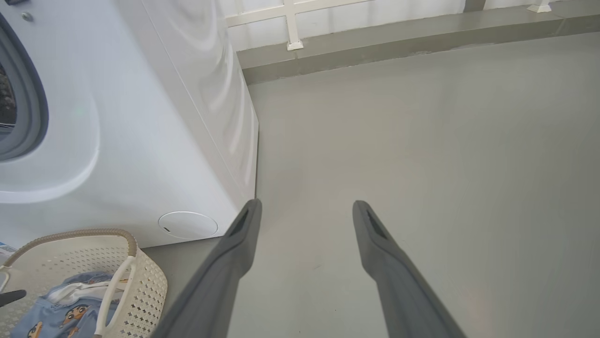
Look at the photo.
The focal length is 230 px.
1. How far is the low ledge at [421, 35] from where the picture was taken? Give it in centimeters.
84.3 cm
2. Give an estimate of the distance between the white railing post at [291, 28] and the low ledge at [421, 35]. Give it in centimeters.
48.2 cm
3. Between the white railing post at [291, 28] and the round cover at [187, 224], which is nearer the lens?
the round cover
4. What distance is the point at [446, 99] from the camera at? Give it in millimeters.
672 mm
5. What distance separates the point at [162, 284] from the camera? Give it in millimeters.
411 mm
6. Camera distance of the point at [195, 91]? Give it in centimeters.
30.9 cm
